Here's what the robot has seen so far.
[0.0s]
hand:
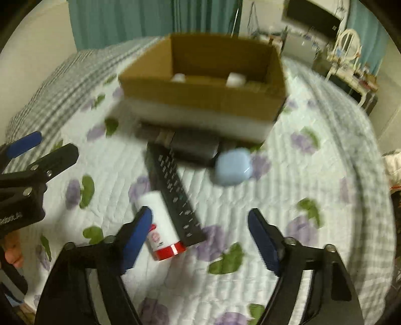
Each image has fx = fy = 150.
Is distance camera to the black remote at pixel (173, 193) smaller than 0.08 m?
no
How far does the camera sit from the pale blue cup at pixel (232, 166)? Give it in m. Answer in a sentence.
It's about 0.200 m away.
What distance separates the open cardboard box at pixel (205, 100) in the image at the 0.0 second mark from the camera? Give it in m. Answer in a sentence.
The open cardboard box at pixel (205, 100) in the image at the 0.0 second mark sits about 0.167 m away.
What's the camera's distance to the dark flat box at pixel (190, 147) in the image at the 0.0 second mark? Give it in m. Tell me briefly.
Estimated at 0.209 m.
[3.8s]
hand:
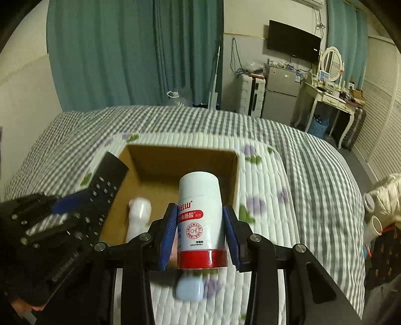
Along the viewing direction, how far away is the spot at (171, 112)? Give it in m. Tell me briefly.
0.550 m.
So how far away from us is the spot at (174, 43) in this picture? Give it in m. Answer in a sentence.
Its depth is about 1.609 m.
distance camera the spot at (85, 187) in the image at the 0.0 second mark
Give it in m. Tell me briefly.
0.181 m, roughly.
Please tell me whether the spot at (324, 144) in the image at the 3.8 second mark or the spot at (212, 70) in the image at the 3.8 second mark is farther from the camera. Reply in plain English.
Looks like the spot at (212, 70) in the image at the 3.8 second mark.
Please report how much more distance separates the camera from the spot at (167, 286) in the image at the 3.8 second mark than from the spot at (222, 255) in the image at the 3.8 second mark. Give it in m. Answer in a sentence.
The spot at (167, 286) in the image at the 3.8 second mark is 0.132 m farther back.
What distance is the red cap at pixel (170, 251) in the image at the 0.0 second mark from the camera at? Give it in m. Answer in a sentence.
I'd estimate 0.142 m.
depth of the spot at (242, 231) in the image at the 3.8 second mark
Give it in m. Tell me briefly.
Roughly 0.083 m from the viewpoint.
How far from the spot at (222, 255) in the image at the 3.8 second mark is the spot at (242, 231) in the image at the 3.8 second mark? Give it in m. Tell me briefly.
About 0.024 m.
